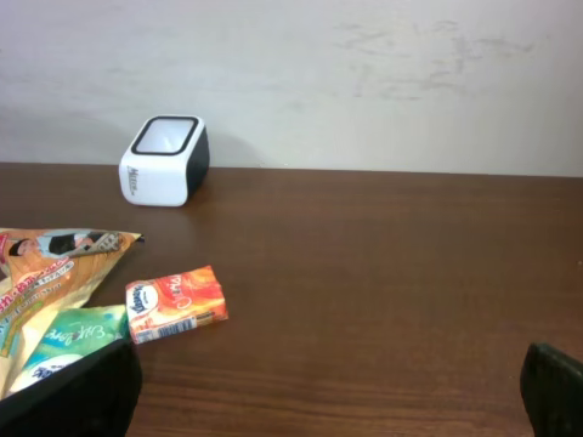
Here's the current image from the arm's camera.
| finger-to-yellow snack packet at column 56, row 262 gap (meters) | 0.321 |
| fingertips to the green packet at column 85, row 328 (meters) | 0.271 |
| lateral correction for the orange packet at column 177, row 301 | left |
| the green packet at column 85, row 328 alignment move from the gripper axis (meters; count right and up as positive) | [-0.182, -0.125] |
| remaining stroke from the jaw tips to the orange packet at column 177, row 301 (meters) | 0.192 |
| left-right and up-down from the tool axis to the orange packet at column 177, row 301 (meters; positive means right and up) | [-0.126, -0.126] |
